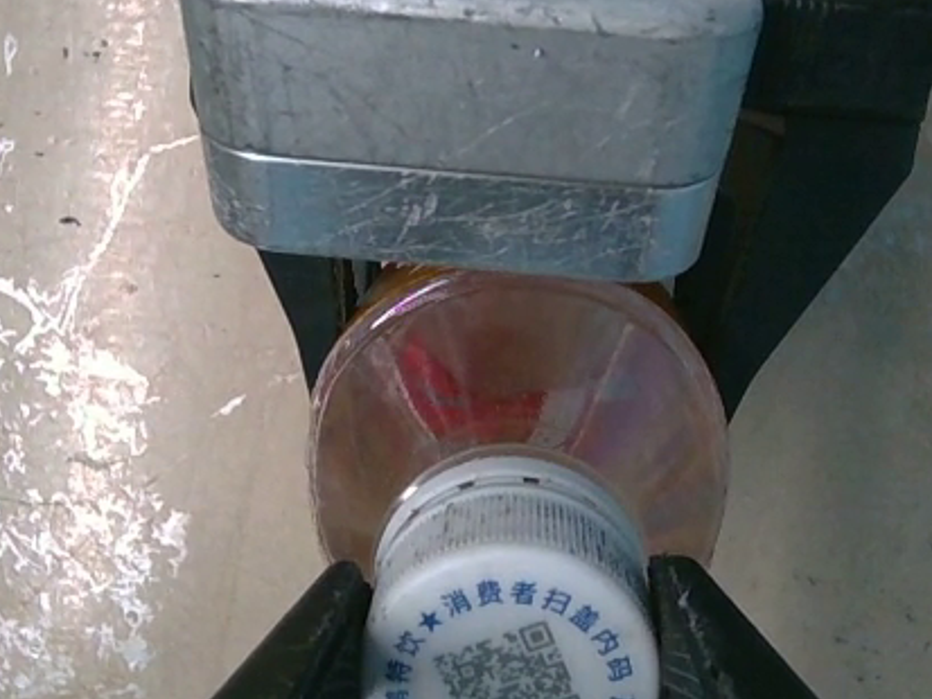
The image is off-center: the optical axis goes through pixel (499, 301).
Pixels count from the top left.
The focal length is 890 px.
Prompt: from the fingertips to the bottle, what's the x, y, z offset in millimetres? axes are x right, y up, z backward.
Response: (4, 16, -1)

